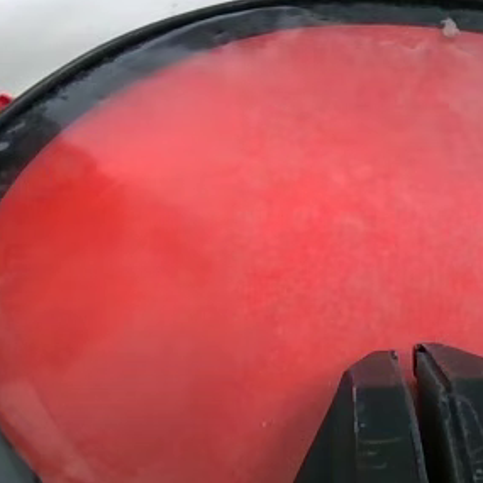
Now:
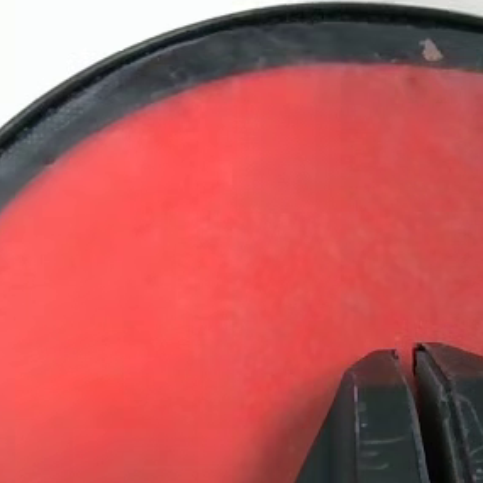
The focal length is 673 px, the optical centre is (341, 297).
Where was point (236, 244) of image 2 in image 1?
[262, 157]
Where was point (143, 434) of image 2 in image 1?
[161, 292]
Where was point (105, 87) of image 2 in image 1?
[171, 32]
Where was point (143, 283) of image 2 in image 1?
[179, 182]
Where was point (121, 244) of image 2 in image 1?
[166, 152]
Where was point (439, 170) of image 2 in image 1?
[453, 109]
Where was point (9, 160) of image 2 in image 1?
[84, 85]
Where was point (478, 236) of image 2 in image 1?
[479, 163]
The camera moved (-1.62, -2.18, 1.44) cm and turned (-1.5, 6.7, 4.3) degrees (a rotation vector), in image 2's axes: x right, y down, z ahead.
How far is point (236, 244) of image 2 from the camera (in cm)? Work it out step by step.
Same point in image 1: (262, 157)
Lens distortion: small
With the camera's turn undone = (262, 157) rotated by (1.5, -6.7, -4.3) degrees = (169, 145)
Parallax in y = 145 - 244 = -99 px
Pixels from centre = 145 - 297 = -152 px
Depth = (focal length * move down - pixels from centre * move ahead) / parallax = (673 * (-2.18) - (-152) * 1.44) / (-99) = (-1467.14 - (-218.88)) / (-99) = -1248.26 / (-99) = 12.6 cm
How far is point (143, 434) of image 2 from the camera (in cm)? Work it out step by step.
Same point in image 1: (161, 292)
Lens distortion: small
With the camera's turn undone = (161, 292) rotated by (1.5, -6.7, -4.3) degrees = (73, 291)
Parallax in y = 291 - 434 = -143 px
Pixels from centre = 291 - 297 = -6 px
Depth = (focal length * move down - pixels from centre * move ahead) / parallax = (673 * (-2.18) - (-6) * 1.44) / (-143) = (-1467.14 - (-8.64)) / (-143) = -1458.5 / (-143) = 10.2 cm
